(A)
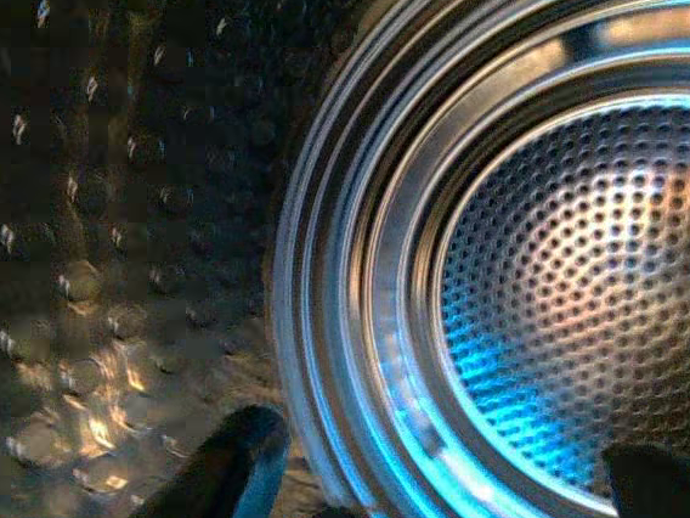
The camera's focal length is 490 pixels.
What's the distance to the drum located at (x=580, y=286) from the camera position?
Measured from the camera, the drum located at (x=580, y=286) is 385 mm away.
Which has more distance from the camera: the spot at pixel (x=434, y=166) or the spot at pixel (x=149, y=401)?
Between the spot at pixel (x=149, y=401) and the spot at pixel (x=434, y=166), the object deeper in the scene is the spot at pixel (x=434, y=166).
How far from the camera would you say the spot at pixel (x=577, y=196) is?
The camera depth at the spot at pixel (x=577, y=196) is 380 mm.
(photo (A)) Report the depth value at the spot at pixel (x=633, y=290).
Seen from the camera, the spot at pixel (x=633, y=290) lies at a depth of 365 mm.
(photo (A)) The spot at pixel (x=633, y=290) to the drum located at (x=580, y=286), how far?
Between the spot at pixel (x=633, y=290) and the drum located at (x=580, y=286), the distance is 38 mm.
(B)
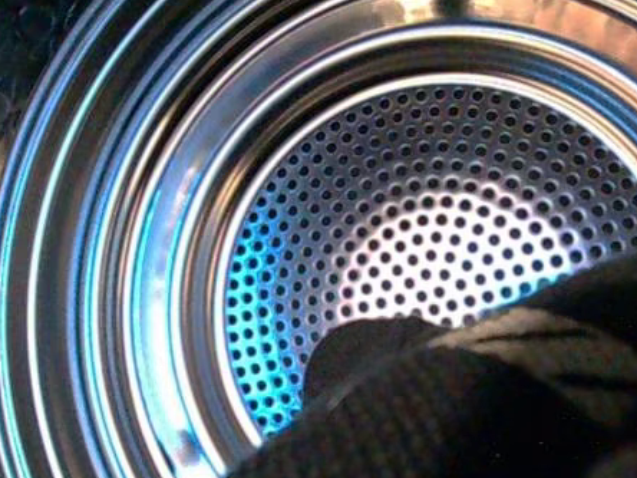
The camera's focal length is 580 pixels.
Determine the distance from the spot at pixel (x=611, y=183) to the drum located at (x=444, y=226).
A string stretched from the spot at pixel (x=611, y=183) to the drum located at (x=444, y=226) would measure 116 mm.
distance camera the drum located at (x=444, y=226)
Measured from the camera, the drum located at (x=444, y=226) is 415 mm away.
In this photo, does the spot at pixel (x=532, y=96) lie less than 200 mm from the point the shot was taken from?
no
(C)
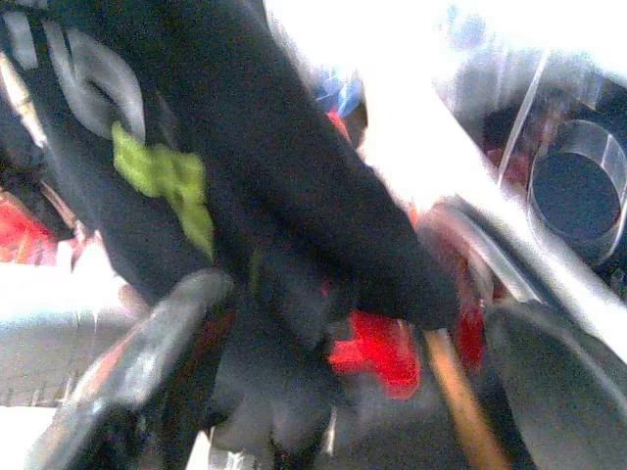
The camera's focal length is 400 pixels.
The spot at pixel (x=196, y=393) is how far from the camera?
The camera is separated from the spot at pixel (x=196, y=393) by 74 mm.
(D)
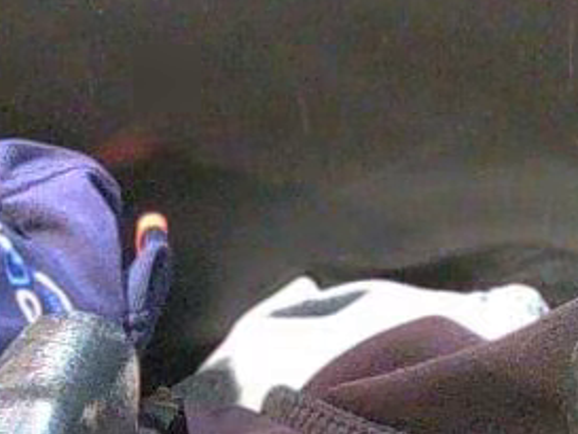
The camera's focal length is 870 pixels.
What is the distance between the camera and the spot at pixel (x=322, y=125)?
Seen from the camera, the spot at pixel (x=322, y=125) lies at a depth of 270 mm.
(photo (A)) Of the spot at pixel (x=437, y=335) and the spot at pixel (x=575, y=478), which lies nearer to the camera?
For the spot at pixel (x=437, y=335) versus the spot at pixel (x=575, y=478), closer to the camera is the spot at pixel (x=575, y=478).
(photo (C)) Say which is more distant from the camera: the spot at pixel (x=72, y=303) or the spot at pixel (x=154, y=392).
Comparing the spot at pixel (x=154, y=392) and the spot at pixel (x=72, y=303), the more distant object is the spot at pixel (x=72, y=303).
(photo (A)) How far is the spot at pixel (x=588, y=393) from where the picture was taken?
The spot at pixel (x=588, y=393) is at a depth of 387 mm.
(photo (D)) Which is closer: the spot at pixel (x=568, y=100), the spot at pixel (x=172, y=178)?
Of the spot at pixel (x=568, y=100) and the spot at pixel (x=172, y=178), nearest the camera position is the spot at pixel (x=568, y=100).
